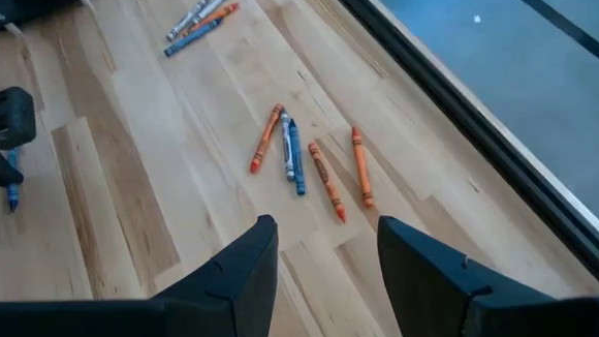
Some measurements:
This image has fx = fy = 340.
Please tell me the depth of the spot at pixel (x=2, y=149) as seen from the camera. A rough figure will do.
I'd say 29 centimetres.
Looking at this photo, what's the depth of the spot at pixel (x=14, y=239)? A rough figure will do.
Estimated at 35 centimetres.
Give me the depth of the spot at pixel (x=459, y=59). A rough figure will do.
Roughly 151 centimetres from the viewpoint.
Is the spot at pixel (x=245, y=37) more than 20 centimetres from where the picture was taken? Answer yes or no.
yes
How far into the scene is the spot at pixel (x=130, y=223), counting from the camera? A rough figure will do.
The spot at pixel (x=130, y=223) sits about 35 centimetres away.
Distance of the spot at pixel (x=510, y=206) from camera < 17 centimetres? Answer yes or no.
no
